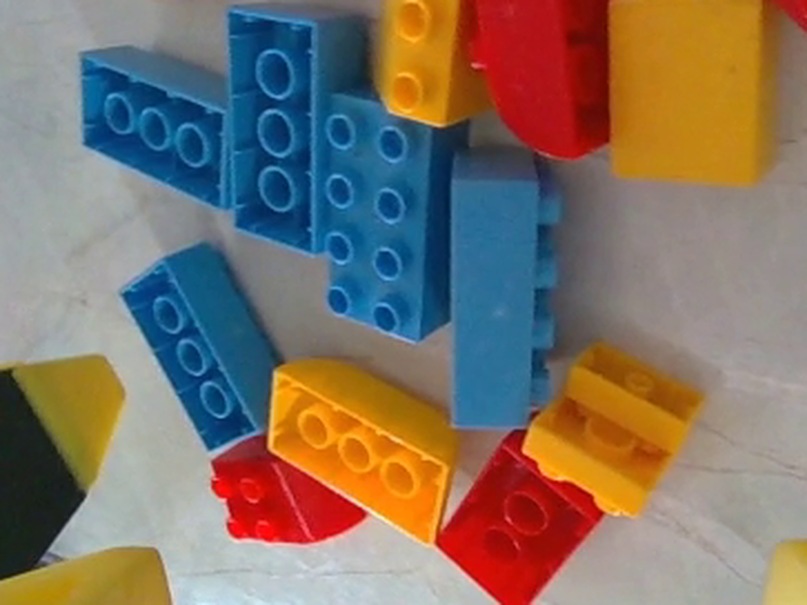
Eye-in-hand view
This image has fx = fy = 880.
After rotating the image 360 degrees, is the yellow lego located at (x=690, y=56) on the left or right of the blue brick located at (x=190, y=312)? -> right
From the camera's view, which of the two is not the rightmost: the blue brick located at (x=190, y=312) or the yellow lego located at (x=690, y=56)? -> the blue brick
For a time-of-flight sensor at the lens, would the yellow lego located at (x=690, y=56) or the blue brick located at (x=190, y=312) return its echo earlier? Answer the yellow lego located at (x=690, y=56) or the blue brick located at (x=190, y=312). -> the yellow lego
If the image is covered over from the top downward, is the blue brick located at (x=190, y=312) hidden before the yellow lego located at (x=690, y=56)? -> no
